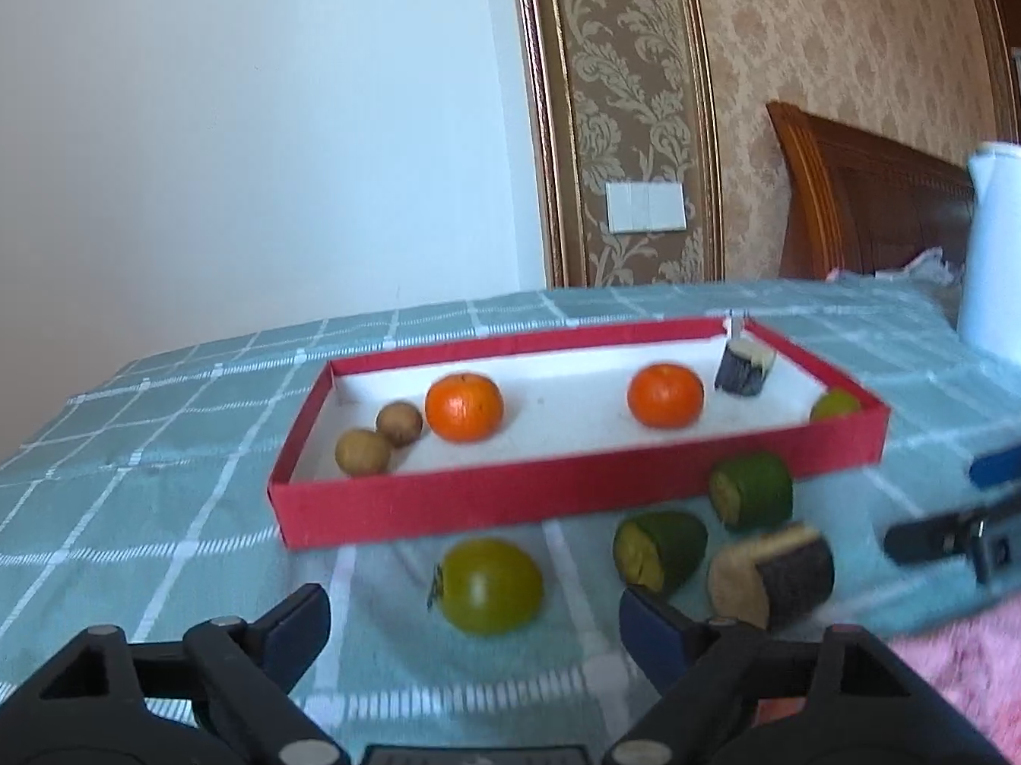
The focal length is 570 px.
Operator: In a Ken Burns effect going from the lighter green cut cylinder located at (751, 491) to the round olive-green fruit located at (487, 586), does the view drift left or right?
A: left
B: right
Robot: A: left
Operator: If only the right half of the picture were kept, would the lighter green cut cylinder located at (751, 491) be cropped out?
A: no
B: yes
Robot: A: no
Operator: To carry something from the round olive-green fruit located at (487, 586) over to the green fruit located at (833, 405), which direction in the camera image does the arm travel, right or left?
A: left
B: right
Robot: B: right
Operator: Suppose the green fruit located at (833, 405) and the round olive-green fruit located at (487, 586) traded spots. Would the green fruit located at (833, 405) then be nearer the camera than the round olive-green fruit located at (487, 586)?
A: yes
B: no
Robot: A: yes
Operator: Stretching a string straight from the camera to each, which of the round olive-green fruit located at (487, 586) or the green fruit located at (833, 405) needs less string?
A: the green fruit
B: the round olive-green fruit
Robot: B: the round olive-green fruit
